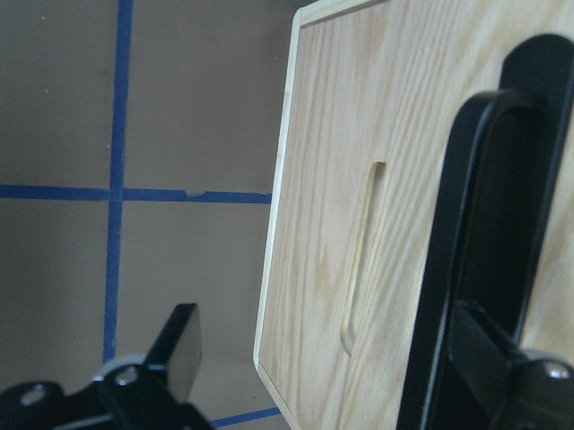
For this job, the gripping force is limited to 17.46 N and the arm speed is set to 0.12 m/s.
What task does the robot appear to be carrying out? The gripper appears to be reaching for the handle on a wooden panel.
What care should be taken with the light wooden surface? Avoid scratching or knocking it.
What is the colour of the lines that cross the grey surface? Blue.
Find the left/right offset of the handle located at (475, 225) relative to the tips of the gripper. Right: 5.2 cm.
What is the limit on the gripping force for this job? The gripping force is limited to 17.46 N.
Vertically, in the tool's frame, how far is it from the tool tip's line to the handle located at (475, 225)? Up: 3.6 cm.
